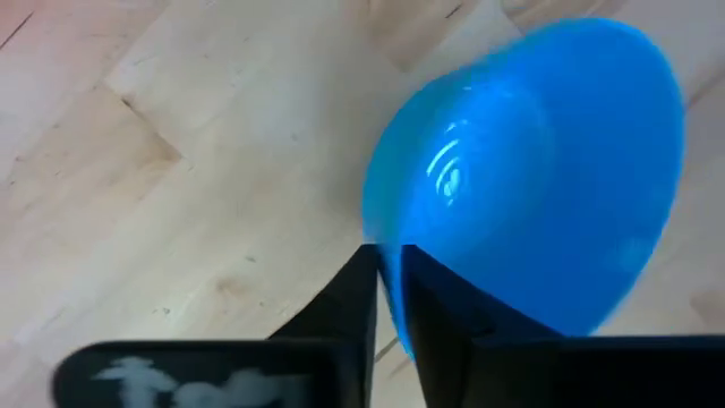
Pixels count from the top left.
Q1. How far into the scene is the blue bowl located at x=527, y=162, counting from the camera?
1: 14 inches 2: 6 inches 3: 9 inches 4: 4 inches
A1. 2

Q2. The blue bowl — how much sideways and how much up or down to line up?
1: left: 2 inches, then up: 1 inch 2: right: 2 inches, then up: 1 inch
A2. 2

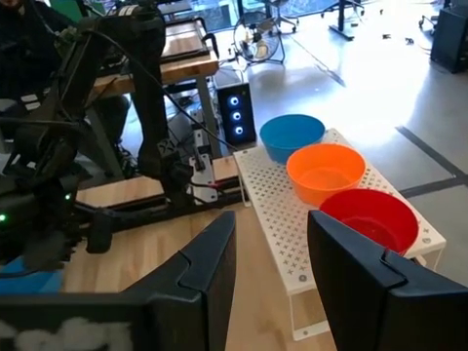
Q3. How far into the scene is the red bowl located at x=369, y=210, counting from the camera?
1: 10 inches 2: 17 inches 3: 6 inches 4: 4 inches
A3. 2

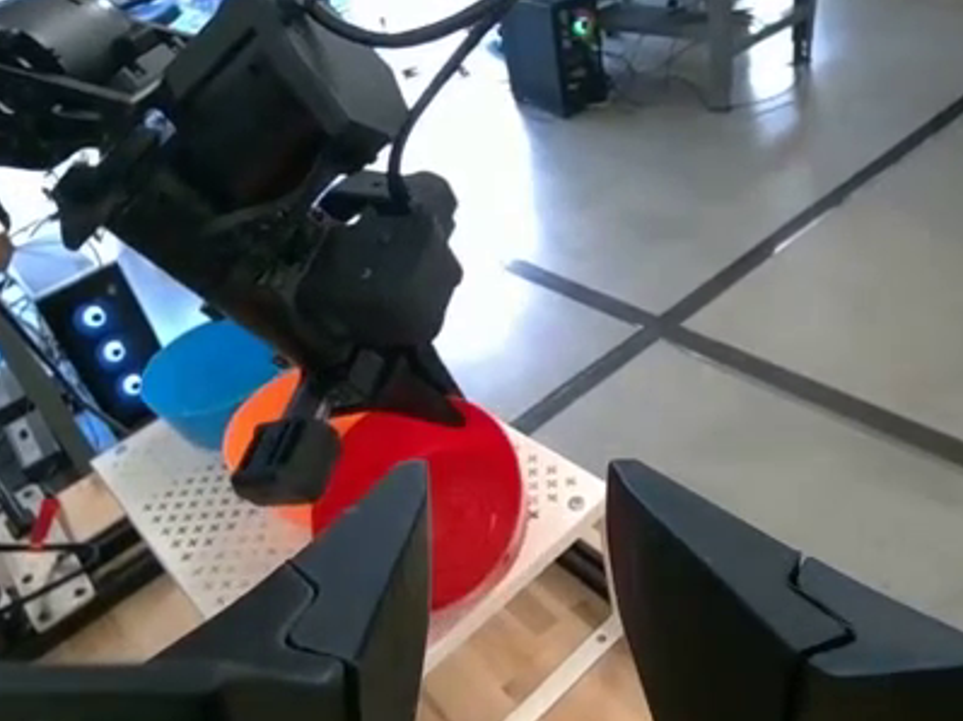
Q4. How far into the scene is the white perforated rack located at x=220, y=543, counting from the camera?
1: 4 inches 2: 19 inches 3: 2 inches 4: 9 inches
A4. 2

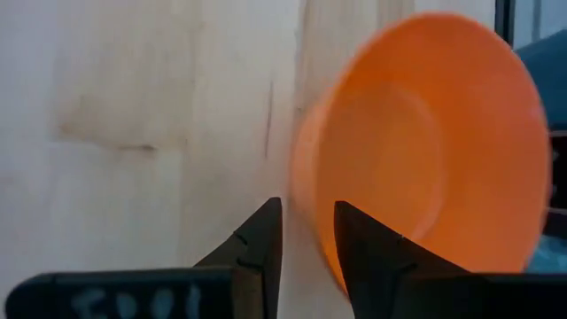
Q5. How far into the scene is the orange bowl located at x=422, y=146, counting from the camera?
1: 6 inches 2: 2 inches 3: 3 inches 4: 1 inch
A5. 1

